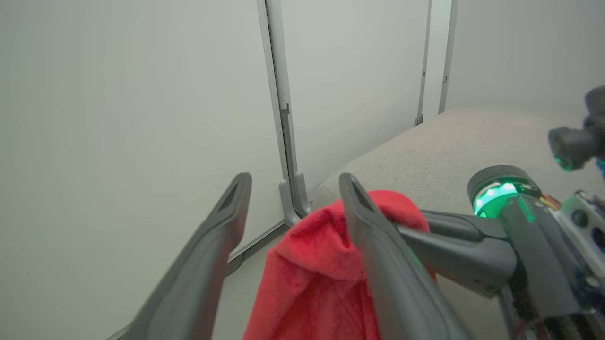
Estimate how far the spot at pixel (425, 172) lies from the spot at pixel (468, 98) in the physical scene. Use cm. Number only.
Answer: 94.2
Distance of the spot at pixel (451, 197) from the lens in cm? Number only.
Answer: 43.9
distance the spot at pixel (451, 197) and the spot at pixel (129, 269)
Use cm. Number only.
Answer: 74.1
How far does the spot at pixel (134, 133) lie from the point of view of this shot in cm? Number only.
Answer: 48.5
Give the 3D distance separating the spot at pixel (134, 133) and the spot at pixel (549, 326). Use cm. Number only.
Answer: 62.3
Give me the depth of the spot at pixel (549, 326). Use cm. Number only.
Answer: 8.0
